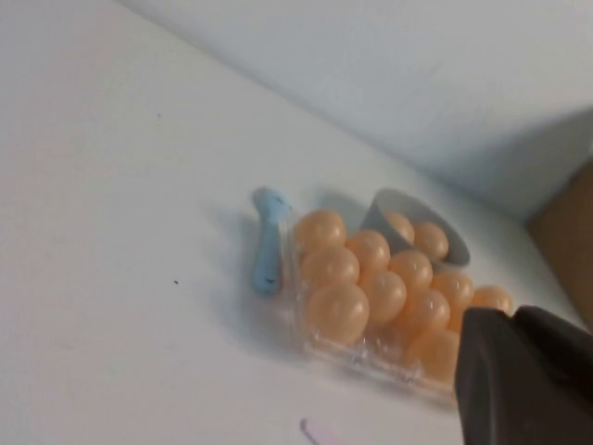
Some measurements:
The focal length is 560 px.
Operator: What's the distance from my viewpoint to the surface at (194,44)?
Robot: Approximately 0.761 m.
Operator: Along the viewing direction, how far away is the egg box at (368,365)?
Robot: Looks like 0.420 m.
Operator: In three-dimensional space, how far apart are the surface at (416,25) and the surface at (115,216)?
Robot: 0.523 m or so.
Operator: Which one is deeper in the image, the surface at (258,379) or the surface at (416,25)?
Robot: That would be the surface at (416,25).
Operator: distance from camera to the surface at (233,133)?
Robot: Around 0.626 m.
Operator: Tell me the distance between the camera and the surface at (231,53).
Robot: Estimated at 0.769 m.
Operator: Please estimate how far the surface at (194,44) lies from the egg box at (368,365).
Robot: My estimate is 0.524 m.
Operator: What's the depth of the surface at (397,350) in this frame?
Robot: Somewhere near 0.435 m.
